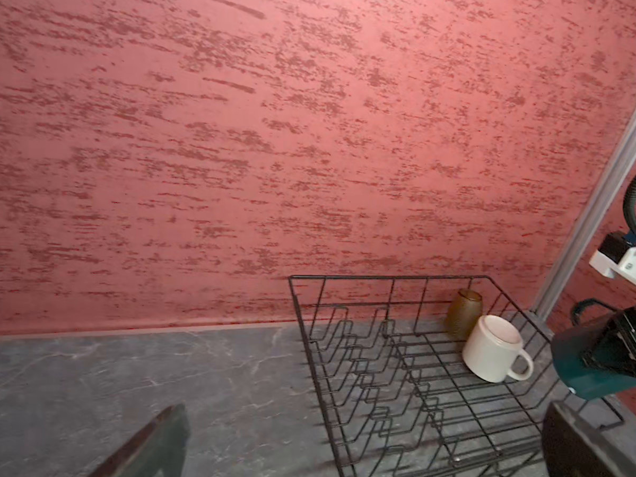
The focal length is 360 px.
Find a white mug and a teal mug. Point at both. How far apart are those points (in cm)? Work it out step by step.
White mug: at (493, 349), depth ~ 63.0 cm
Teal mug: at (573, 382), depth ~ 45.1 cm
Difference in the image plane ~ 4.2 cm
Depth difference = 63.0 - 45.1 = 17.9 cm
Total distance = sqrt(difference in the image plane**2 + depth difference**2) = sqrt(4.2**2 + 17.9**2) = 18.4 cm
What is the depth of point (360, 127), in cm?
56.6
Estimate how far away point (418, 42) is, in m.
0.536
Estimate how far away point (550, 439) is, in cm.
9.1
